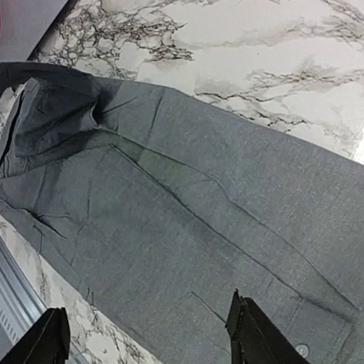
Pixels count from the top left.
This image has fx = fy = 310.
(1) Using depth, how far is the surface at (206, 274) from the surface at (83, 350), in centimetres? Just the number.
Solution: 20.2
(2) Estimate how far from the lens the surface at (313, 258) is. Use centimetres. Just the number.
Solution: 24.1
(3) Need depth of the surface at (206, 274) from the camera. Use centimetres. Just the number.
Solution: 28.2
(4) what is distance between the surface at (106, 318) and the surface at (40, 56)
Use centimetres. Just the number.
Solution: 47.9
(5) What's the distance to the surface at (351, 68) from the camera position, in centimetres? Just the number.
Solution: 24.9
